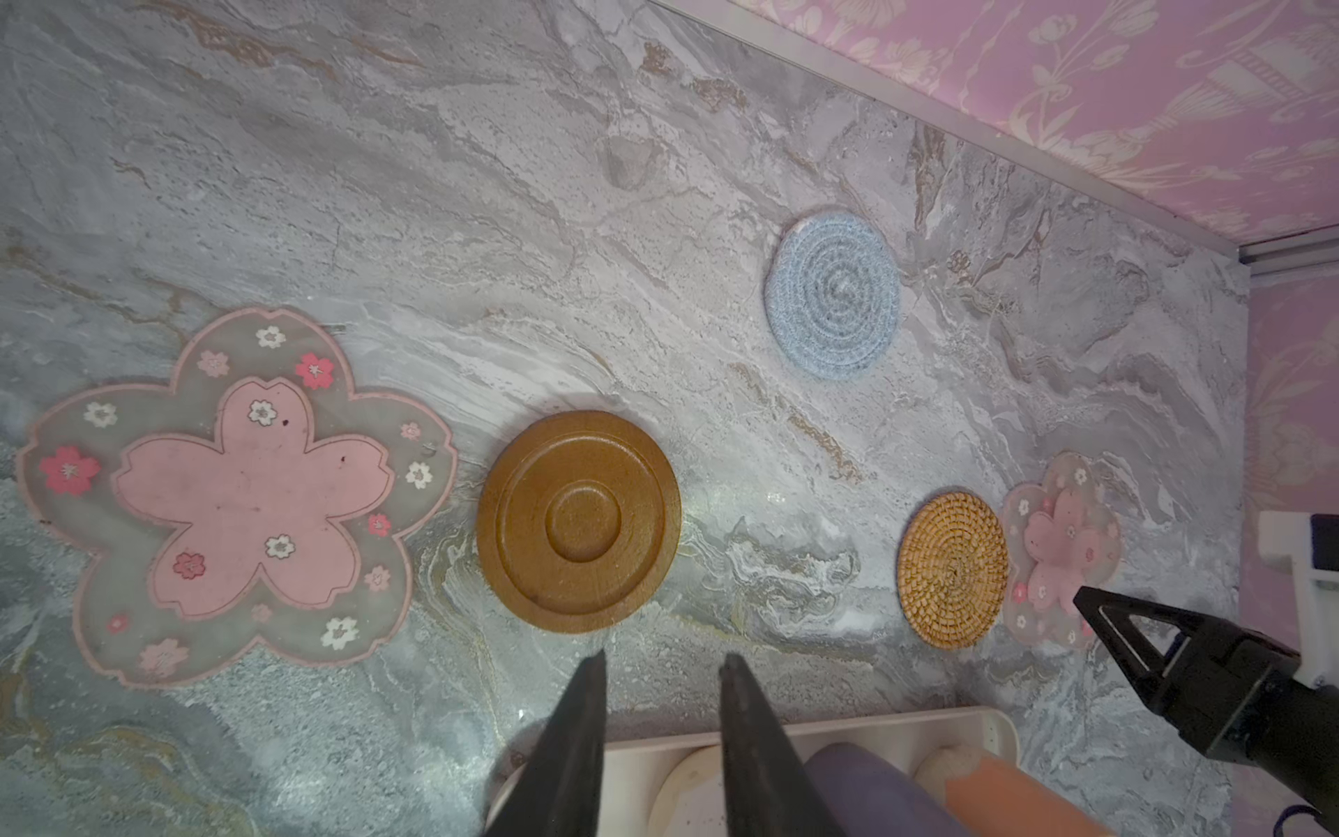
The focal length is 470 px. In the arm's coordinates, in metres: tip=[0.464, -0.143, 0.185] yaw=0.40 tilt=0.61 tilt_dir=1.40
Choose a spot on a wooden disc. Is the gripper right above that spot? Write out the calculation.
Wooden disc: pixel (577, 520)
Spot straight below the gripper: (550, 526)
Gap right in the picture ~ 0.015 m
Gap up in the picture ~ 0.001 m
Picture right, in the arm's axes = (cos(yaw), sin(yaw)) = (cos(0.40), sin(0.40)) = (0.921, 0.389)
Picture up, in the arm's axes = (-sin(yaw), cos(yaw)) = (-0.389, 0.921)
Move = gap right * picture right + gap up * picture up = 0.015 * (0.921, 0.389) + 0.001 * (-0.389, 0.921) = (0.013, 0.007) m
Goal = tip + move = (0.464, -0.143) + (0.013, 0.007) = (0.477, -0.136) m
Length of the move = sqrt(0.013**2 + 0.007**2) = 0.015 m
Lined up (within 0.02 m)? 0.015 < 0.02, so yes
